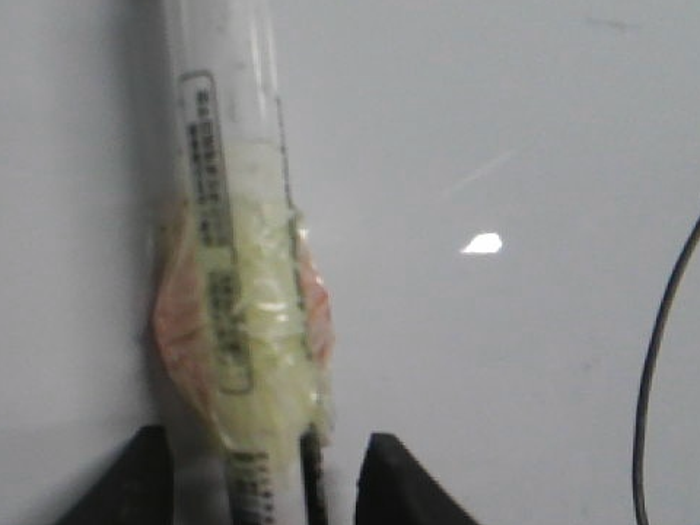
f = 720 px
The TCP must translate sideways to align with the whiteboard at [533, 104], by 5.3 centimeters right.
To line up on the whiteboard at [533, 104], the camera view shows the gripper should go up.
